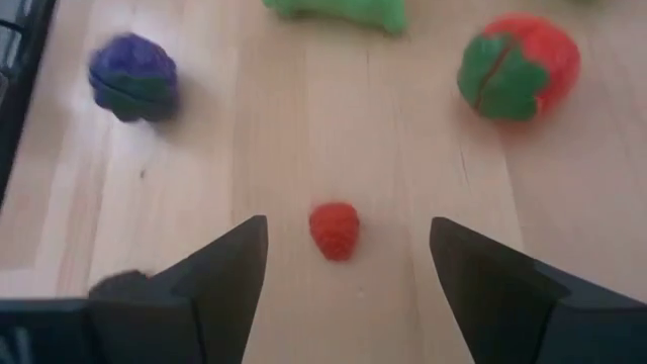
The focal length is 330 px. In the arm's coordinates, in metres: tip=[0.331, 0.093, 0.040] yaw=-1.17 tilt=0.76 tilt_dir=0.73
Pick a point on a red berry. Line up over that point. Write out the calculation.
Red berry: pixel (334, 216)
Going straight down, the gripper lands at: (376, 255)
Error right in the picture ≈ -0.015 m
Error up in the picture ≈ 0.015 m
Picture right, in the arm's axes = (cos(yaw), sin(yaw)) = (cos(-1.17), sin(-1.17)) = (0.390, -0.921)
Picture up, in the arm's axes = (-sin(yaw), cos(yaw)) = (0.921, 0.390)
Move = error right × picture right + error up × picture up = -0.015 × (0.390, -0.921) + 0.015 × (0.921, 0.390) = (0.008, 0.020) m
Target = tip + move = (0.331, 0.093) + (0.008, 0.020) = (0.339, 0.113) m
Distance to move = √(0.008² + 0.020²) = 0.022 m
Lined up before the move (within 0.02 m)? 0.022 ≥ 0.02, so no
